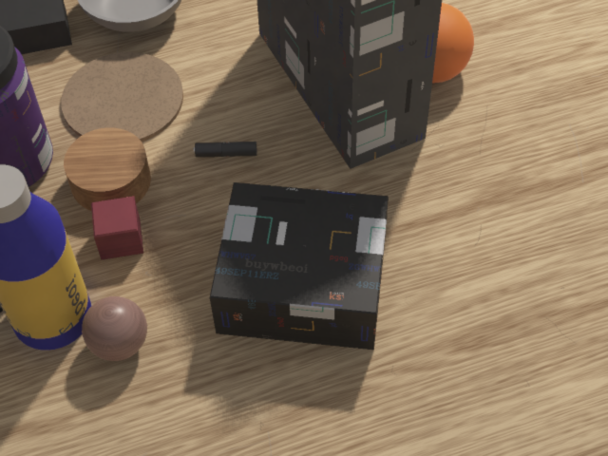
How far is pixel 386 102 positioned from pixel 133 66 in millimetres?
212

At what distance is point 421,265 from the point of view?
68.4 cm

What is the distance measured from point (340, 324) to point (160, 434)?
0.127m

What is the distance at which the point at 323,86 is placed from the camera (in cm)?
71.5

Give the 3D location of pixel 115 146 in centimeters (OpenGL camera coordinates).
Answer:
(-13.0, 5.6, -71.5)

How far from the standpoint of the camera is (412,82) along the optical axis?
2.256 feet

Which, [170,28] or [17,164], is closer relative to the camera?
[17,164]

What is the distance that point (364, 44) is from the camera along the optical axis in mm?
635

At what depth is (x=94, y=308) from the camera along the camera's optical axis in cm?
62.7

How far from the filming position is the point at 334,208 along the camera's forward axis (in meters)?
0.656

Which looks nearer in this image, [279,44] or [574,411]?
[574,411]

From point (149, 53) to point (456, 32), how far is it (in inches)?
9.33

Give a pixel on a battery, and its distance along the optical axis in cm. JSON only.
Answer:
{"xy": [225, 149], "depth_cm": 73.2}

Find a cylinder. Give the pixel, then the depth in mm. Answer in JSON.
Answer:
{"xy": [106, 166], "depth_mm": 705}

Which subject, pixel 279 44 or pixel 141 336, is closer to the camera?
pixel 141 336

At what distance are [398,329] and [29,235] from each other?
23.6 cm

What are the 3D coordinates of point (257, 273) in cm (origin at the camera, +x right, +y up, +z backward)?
(-2.8, -2.7, -62.9)

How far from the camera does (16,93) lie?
2.166ft

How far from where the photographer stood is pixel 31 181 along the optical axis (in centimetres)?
71.9
